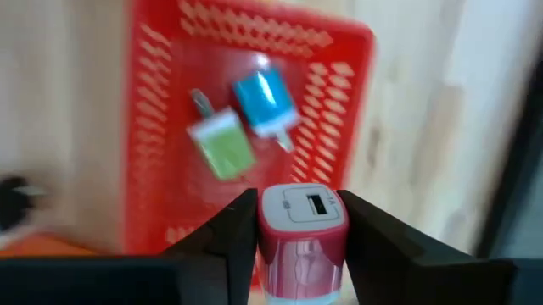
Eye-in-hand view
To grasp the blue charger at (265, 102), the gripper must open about 29 mm.
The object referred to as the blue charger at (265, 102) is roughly 54 mm long.
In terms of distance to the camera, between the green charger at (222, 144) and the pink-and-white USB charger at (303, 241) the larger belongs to the green charger.
